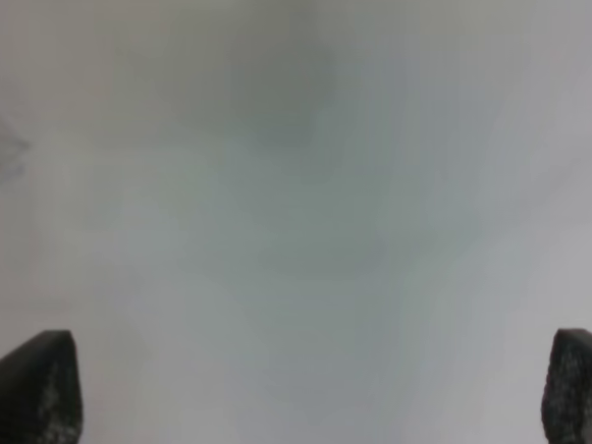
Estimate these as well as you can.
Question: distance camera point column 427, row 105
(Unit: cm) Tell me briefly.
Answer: The range from the camera to point column 427, row 105 is 27.6 cm.

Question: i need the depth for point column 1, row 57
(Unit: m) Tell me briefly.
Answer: The estimated depth of point column 1, row 57 from the camera is 0.290 m.

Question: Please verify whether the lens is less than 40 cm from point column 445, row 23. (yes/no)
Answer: Yes

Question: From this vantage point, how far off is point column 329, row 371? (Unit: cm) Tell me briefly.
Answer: In this image, the depth of point column 329, row 371 is roughly 30.5 cm.

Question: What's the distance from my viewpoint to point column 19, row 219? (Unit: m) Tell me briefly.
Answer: Point column 19, row 219 is at a depth of 0.305 m.

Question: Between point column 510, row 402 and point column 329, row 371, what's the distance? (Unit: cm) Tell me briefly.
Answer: The straight-line distance between point column 510, row 402 and point column 329, row 371 is 8.7 cm.

